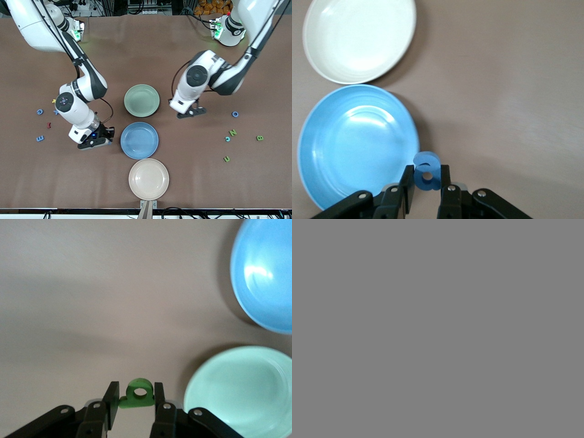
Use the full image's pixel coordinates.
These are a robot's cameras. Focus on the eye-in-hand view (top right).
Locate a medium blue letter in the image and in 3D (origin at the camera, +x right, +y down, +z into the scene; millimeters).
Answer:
[426,175], at (-11, 59, 158)

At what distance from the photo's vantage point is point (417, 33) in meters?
0.283

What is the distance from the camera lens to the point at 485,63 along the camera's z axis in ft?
0.841

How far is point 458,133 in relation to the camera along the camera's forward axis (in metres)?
0.254

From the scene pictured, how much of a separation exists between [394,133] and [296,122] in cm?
19.5

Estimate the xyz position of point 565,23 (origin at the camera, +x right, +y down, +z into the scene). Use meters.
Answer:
(0.174, -0.119, 0.241)

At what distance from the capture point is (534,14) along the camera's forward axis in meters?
0.251

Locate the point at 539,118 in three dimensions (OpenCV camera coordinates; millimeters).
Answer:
(134, 12, 236)

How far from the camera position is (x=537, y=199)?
0.743 ft

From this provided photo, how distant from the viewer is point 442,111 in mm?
261

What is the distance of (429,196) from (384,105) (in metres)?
0.149

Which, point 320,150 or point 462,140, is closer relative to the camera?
point 462,140

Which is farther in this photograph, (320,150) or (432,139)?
(320,150)

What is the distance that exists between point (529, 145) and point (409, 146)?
0.164m

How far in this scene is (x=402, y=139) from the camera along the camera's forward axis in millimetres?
260

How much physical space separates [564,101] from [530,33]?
10.7cm

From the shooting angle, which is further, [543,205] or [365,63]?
[365,63]

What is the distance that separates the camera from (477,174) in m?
0.243
